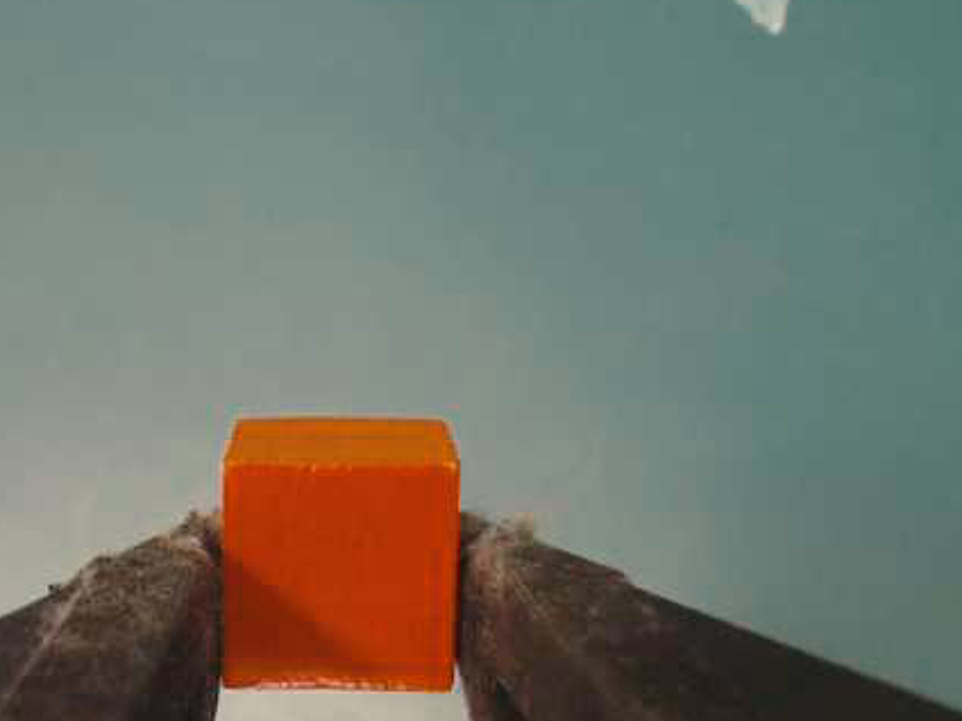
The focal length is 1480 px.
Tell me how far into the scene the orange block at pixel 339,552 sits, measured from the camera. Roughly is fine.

Maybe 13 centimeters.

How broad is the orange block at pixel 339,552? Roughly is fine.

About 2 centimeters across.

